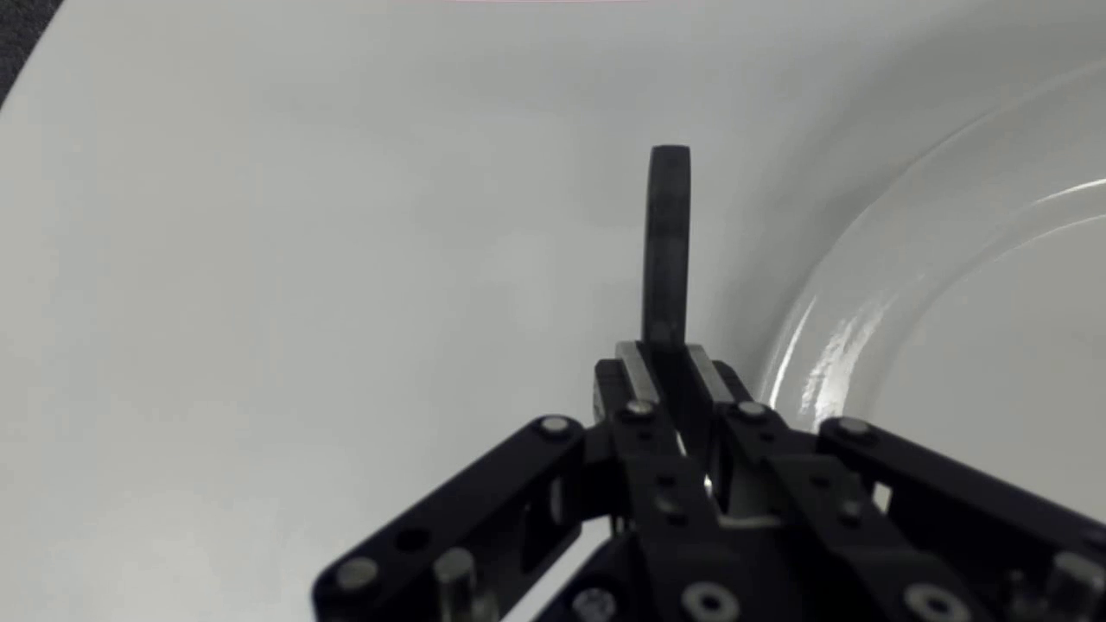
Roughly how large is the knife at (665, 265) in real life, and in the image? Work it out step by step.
True size: about 5.6 cm
Endpoints: (662, 351), (670, 145)
Apparent size = sqrt((670 - 662)^2 + (351 - 145)^2) = 206 px
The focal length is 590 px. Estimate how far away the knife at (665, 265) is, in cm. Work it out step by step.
Distance = focal length * true size / apparent size = 590 * 5.6 / 206 = 16.0 cm
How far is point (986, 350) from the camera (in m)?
0.203
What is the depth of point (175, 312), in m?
0.233
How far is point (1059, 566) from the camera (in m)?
0.084
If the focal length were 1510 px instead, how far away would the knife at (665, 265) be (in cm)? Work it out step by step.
Distance = focal length * true size / apparent size = 1510 * 5.6 / 206 = 41.0 cm
